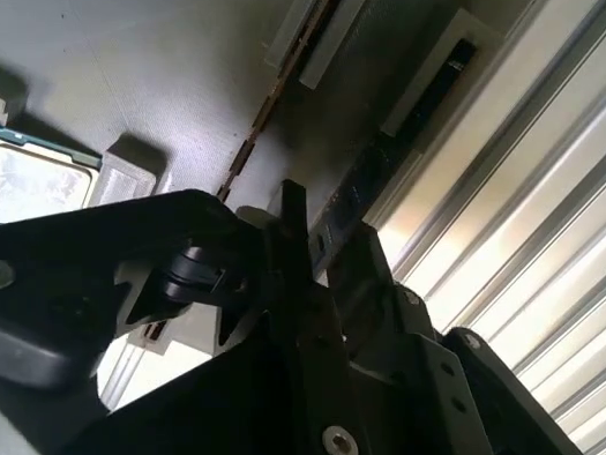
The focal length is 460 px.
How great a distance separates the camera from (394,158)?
133 mm

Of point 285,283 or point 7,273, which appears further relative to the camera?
point 285,283

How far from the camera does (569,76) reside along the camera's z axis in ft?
0.49

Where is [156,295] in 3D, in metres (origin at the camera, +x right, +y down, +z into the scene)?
(-0.034, 0.016, 0.105)

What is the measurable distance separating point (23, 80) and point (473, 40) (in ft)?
0.43

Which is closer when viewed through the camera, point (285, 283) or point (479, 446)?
point (479, 446)

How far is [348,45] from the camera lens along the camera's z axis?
137 mm

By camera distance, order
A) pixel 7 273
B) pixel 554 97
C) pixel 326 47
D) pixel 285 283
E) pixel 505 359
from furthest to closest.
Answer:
pixel 505 359, pixel 554 97, pixel 326 47, pixel 285 283, pixel 7 273

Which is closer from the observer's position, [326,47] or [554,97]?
[326,47]

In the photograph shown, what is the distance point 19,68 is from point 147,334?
94 millimetres

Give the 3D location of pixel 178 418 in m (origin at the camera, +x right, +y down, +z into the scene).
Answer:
(-0.018, 0.028, 0.065)

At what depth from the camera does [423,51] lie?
0.14 m

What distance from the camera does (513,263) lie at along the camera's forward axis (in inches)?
7.16

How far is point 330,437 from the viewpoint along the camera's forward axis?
63 mm

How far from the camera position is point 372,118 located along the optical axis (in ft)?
0.49

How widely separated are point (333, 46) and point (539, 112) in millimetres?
76

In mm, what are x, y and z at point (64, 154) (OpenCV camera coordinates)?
(-77, -23, 146)

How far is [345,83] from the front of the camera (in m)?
0.14

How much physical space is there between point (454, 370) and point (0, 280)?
82mm

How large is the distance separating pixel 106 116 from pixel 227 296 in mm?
76

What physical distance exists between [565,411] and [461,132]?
0.529 ft

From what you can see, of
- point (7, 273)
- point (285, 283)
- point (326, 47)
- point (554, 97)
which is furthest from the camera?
point (554, 97)

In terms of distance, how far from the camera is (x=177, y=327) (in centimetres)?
18.1
